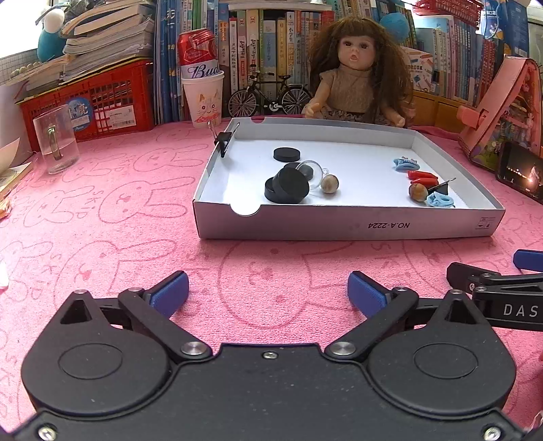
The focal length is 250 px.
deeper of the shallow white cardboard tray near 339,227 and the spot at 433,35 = the spot at 433,35
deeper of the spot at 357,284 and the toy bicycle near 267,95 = the toy bicycle near 267,95
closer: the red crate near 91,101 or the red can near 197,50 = the red can
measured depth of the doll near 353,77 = 0.38 meters
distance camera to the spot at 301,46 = 0.43 meters
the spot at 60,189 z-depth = 0.26 meters
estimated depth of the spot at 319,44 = 0.37 meters
